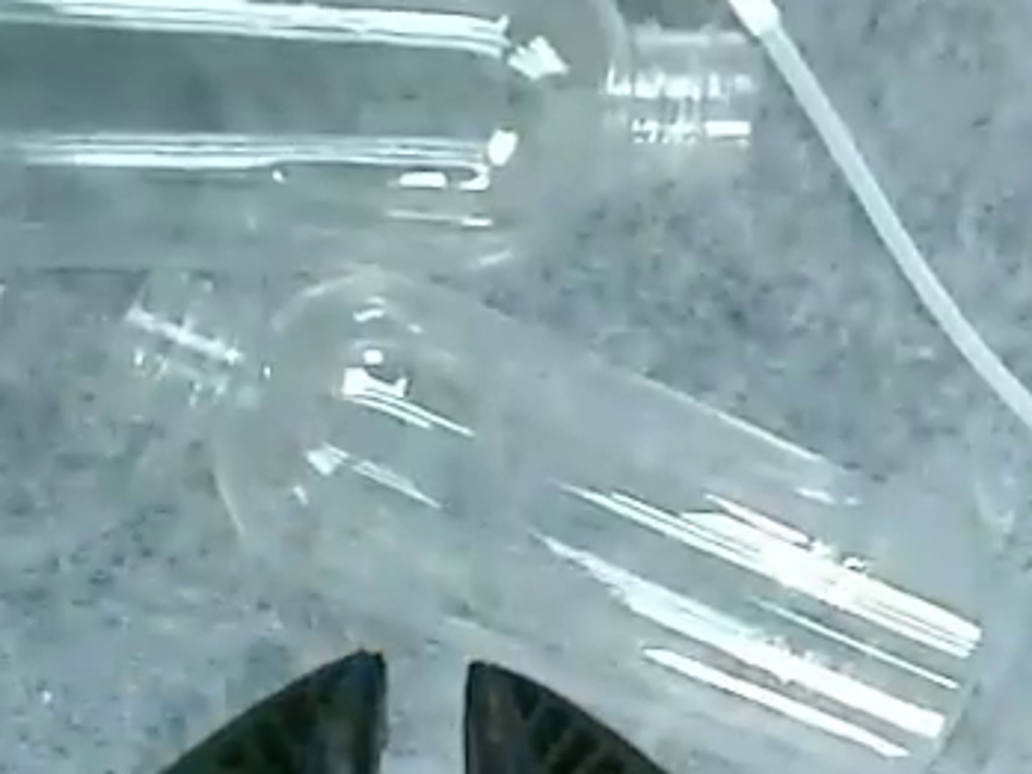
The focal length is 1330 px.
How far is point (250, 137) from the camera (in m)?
0.180
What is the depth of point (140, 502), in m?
0.190
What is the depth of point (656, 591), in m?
0.199
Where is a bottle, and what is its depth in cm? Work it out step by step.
Pixel: (481, 487)
Edge pixels: (125, 343), (968, 687)
Size in pixels = sqrt((968 - 125)**2 + (687 - 343)**2) = 910 px
Real size ~ 13.6 cm
Depth = focal length * real size / size in pixels = 1330 * 13.6 / 910 = 19.9 cm
